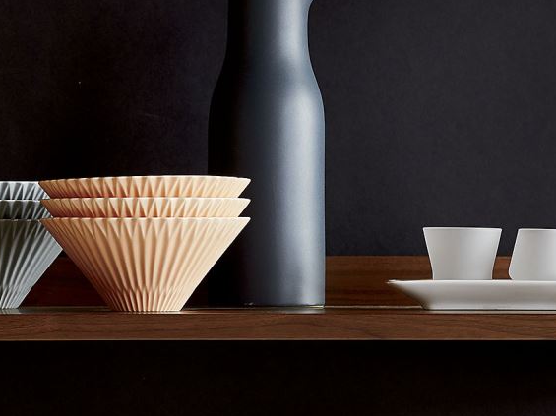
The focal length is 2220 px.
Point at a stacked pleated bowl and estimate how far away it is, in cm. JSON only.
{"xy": [146, 232], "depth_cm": 161.9}
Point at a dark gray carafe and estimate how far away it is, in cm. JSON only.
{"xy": [271, 148], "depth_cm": 171.4}
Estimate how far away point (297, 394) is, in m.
1.89
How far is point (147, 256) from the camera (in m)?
1.63
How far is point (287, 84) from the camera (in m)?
1.72
